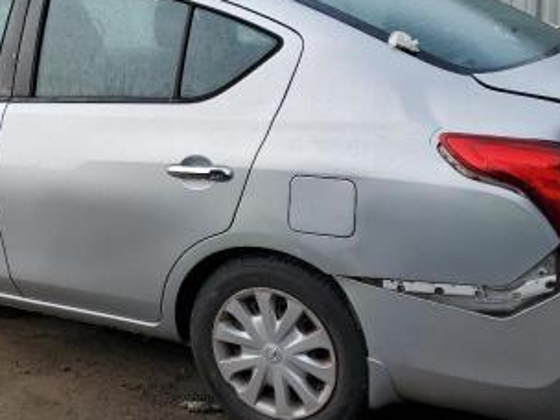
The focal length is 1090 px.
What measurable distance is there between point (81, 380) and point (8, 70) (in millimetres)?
1248

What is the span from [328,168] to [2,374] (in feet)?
5.91

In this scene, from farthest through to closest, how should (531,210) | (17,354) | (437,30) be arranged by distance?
(17,354)
(437,30)
(531,210)

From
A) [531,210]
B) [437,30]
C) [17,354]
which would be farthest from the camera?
[17,354]

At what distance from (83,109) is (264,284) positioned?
96 cm

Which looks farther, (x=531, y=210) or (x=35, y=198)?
(x=35, y=198)

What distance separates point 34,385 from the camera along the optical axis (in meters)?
4.21

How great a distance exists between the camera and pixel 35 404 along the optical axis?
13.3 feet

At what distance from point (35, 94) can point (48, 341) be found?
117 cm

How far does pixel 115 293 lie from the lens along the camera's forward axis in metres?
3.89

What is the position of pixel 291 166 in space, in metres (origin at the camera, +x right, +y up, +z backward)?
(0.04, 0.13, -3.37)

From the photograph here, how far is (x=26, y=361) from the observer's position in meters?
4.43

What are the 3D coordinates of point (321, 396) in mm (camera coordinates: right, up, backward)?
(134, -611, -3561)

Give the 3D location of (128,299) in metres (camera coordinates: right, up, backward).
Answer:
(-0.55, -0.32, -3.87)

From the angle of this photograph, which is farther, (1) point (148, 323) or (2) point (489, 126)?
(1) point (148, 323)

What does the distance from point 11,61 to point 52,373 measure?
1.26 metres

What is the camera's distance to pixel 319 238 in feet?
11.0

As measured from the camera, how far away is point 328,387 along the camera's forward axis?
353 cm

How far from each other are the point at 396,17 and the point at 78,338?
6.50 ft

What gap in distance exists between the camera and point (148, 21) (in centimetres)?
380

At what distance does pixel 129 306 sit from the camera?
3.89 metres

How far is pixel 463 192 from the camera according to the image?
3129 millimetres
